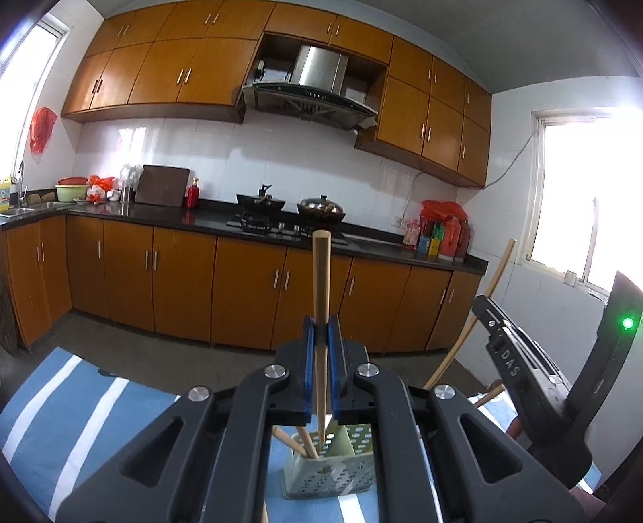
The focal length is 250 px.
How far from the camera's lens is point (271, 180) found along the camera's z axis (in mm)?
1751

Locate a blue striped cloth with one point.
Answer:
(60, 402)

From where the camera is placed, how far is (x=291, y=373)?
0.08 metres

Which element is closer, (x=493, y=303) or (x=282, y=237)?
(x=493, y=303)

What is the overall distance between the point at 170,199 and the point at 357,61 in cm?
172.5

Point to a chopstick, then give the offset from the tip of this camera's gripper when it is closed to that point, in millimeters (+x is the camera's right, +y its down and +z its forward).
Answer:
(322,282), offset (1, -27, -31)

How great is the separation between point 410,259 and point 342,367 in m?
1.60

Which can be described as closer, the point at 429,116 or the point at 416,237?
the point at 429,116

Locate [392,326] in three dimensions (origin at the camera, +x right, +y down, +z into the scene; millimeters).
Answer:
(494, 441, 1629)

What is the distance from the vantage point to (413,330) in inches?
66.45

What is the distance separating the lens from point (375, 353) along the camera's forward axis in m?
1.73

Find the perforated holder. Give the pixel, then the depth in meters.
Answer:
(322, 475), 0.196 meters

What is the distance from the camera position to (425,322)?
169.4cm

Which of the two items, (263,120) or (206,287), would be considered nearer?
(206,287)

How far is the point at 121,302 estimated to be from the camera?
1.17 metres

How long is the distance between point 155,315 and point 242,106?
4.894ft

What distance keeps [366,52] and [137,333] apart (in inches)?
98.29

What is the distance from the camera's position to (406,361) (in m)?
1.74

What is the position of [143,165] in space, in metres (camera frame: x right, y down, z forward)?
(-1.375, -0.747, 1.438)

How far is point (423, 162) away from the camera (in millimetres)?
1677
